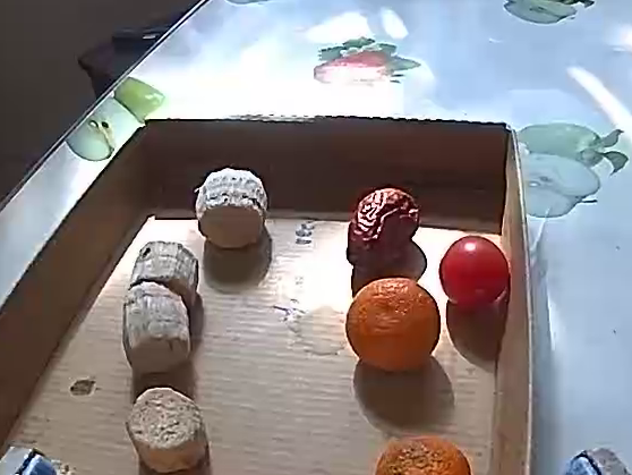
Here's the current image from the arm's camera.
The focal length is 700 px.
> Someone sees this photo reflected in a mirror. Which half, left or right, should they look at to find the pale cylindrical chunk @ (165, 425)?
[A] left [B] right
[B] right
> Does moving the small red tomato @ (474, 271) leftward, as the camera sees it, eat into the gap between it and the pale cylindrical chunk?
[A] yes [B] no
[A] yes
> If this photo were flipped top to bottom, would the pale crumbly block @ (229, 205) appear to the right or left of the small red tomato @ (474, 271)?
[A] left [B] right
[A] left
